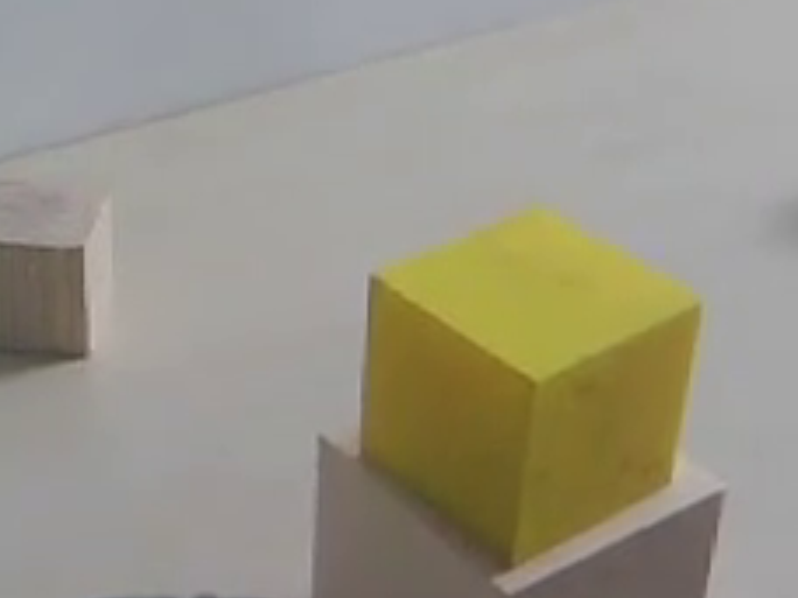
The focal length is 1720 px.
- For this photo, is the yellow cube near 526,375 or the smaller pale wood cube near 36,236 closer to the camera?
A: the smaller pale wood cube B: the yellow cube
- B
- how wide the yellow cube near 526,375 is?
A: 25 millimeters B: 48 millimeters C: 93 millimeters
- C
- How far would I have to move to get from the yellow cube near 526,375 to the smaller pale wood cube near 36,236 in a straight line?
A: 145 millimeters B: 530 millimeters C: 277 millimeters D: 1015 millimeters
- C
